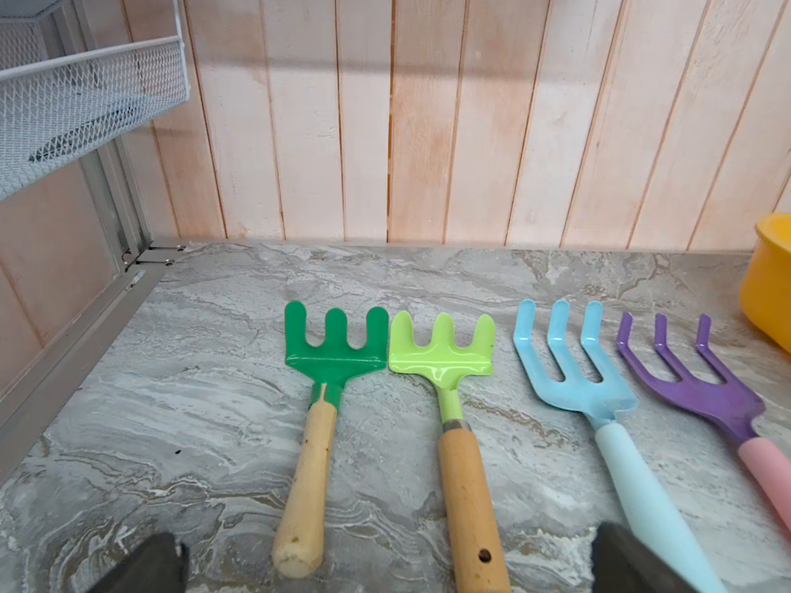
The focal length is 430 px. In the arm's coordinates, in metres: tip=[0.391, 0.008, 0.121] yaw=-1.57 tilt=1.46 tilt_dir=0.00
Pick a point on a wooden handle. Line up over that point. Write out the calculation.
Wooden handle: pixel (482, 581)
Where the gripper would land: below the image
Offset right in the image ≈ 0.041 m
Offset up in the image ≈ 0.036 m
Image right, in the arm's axes = (cos(yaw), sin(yaw)) = (cos(-1.57), sin(-1.57)) = (0.001, -1.000)
Image up, in the arm's axes = (-sin(yaw), cos(yaw)) = (1.000, 0.001)
Move = offset right × image right + offset up × image up = 0.041 × (0.001, -1.000) + 0.036 × (1.000, 0.001) = (0.036, -0.041) m
Goal = tip + move = (0.391, 0.008) + (0.036, -0.041) = (0.427, -0.033) m
Length of the move = √(0.036² + (-0.041)²) = 0.055 m
Lined up before the move (within 0.02 m)? 0.055 ≥ 0.02, so no
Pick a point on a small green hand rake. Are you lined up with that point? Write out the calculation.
Small green hand rake: pixel (444, 361)
Where the gripper would land: below the image
Offset right in the image ≈ 0.041 m
Offset up in the image ≈ 0.171 m
Image right, in the arm's axes = (cos(yaw), sin(yaw)) = (cos(-1.57), sin(-1.57)) = (0.001, -1.000)
Image up, in the arm's axes = (-sin(yaw), cos(yaw)) = (1.000, 0.001)
Move = offset right × image right + offset up × image up = 0.041 × (0.001, -1.000) + 0.171 × (1.000, 0.001) = (0.171, -0.041) m
Goal = tip + move = (0.391, 0.008) + (0.171, -0.041) = (0.562, -0.033) m
Length of the move = √(0.171² + (-0.041)²) = 0.176 m
Lined up (within 0.02 m)? 0.176 ≥ 0.02, so no
